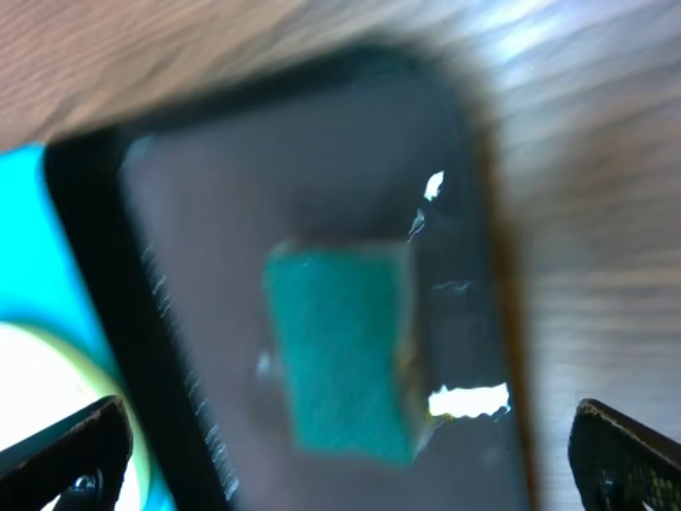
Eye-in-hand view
The camera is separated from the dark green sponge at [338, 288] by 17cm.
A gripper closing on the dark green sponge at [338, 288] needs an opening of about 5cm.
